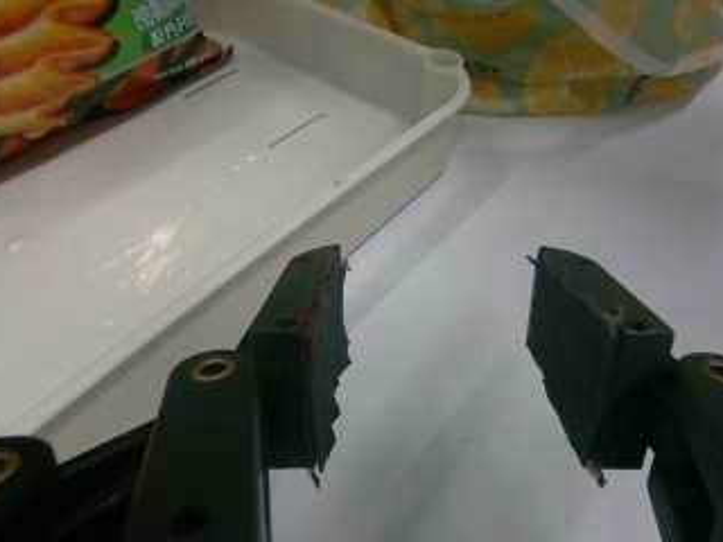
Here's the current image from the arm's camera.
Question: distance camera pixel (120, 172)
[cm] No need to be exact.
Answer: 22 cm

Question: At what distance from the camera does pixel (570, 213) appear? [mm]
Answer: 195 mm

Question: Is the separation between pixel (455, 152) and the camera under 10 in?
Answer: yep

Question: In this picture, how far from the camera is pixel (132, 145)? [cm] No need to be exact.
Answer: 23 cm

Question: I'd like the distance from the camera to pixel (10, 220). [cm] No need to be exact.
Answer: 20 cm

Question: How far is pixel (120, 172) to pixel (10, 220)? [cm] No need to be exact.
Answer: 4 cm

